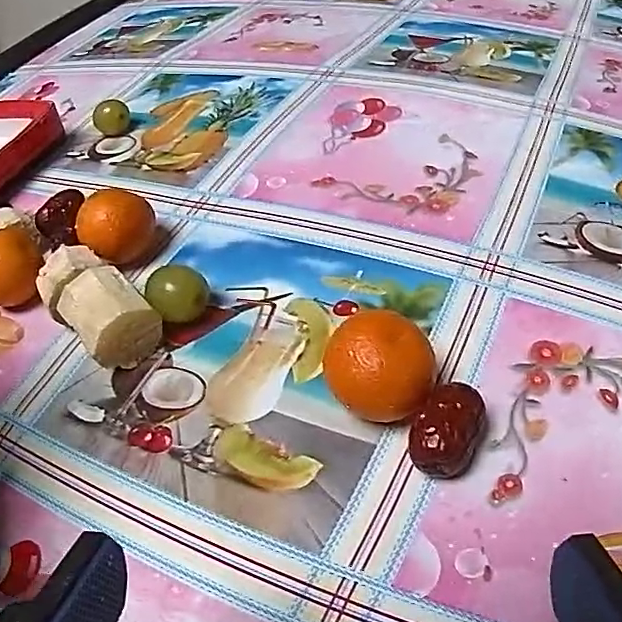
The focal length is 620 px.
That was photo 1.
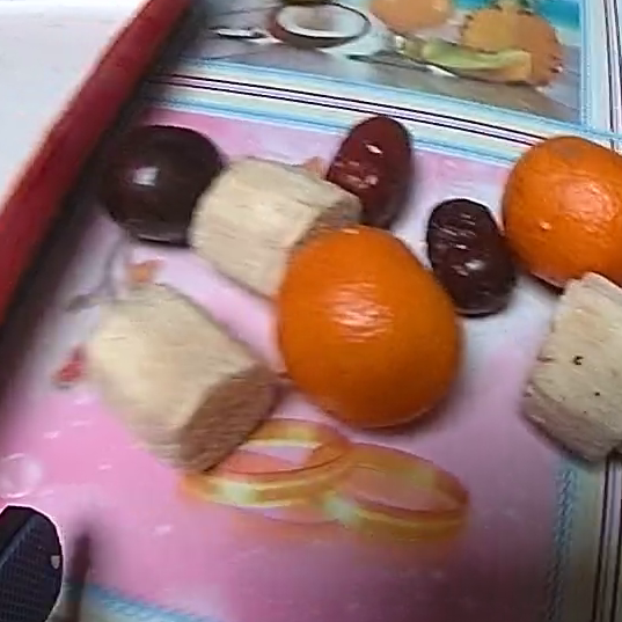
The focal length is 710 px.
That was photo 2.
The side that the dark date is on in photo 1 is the right.
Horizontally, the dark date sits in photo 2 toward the right.
